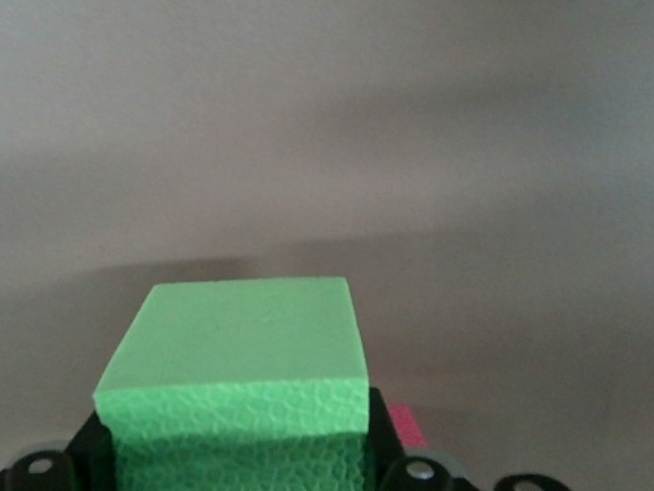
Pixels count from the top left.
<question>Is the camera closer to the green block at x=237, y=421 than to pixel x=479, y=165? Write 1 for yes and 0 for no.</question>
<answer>1</answer>
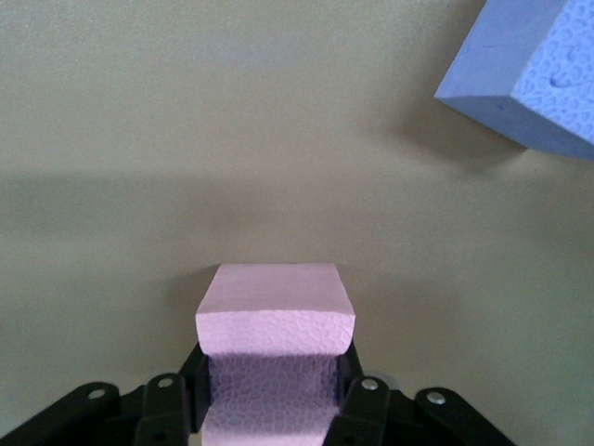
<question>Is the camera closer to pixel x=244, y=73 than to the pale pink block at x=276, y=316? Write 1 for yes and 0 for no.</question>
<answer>0</answer>
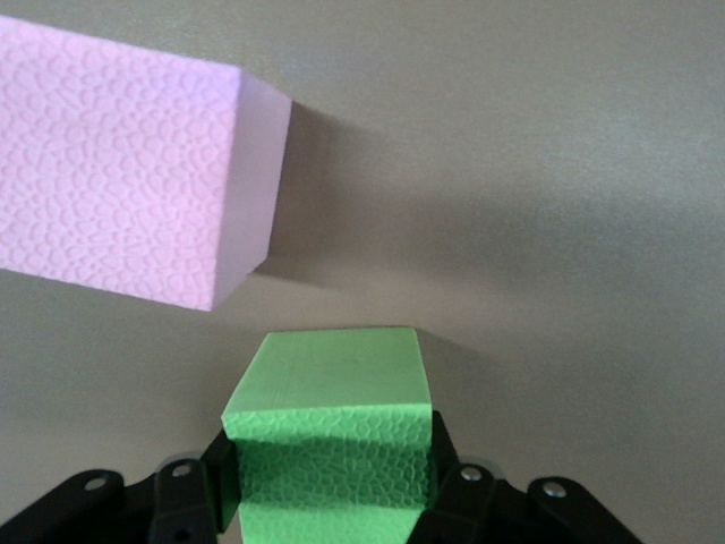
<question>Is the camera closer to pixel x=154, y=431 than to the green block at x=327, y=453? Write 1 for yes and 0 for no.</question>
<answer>0</answer>
